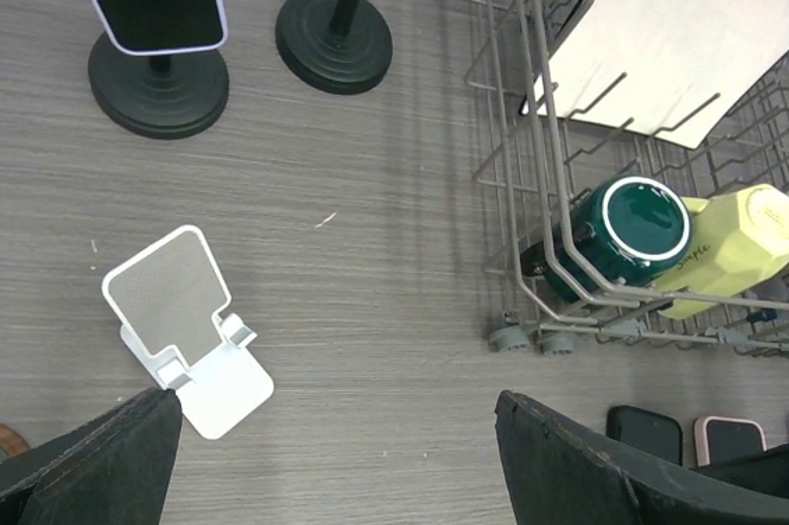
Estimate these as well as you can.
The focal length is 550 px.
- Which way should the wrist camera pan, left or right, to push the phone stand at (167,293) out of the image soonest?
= right
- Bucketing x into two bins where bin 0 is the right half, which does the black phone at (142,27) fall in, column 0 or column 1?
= column 1
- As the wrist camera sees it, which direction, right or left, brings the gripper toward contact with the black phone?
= left
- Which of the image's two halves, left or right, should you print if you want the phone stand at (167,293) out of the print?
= right
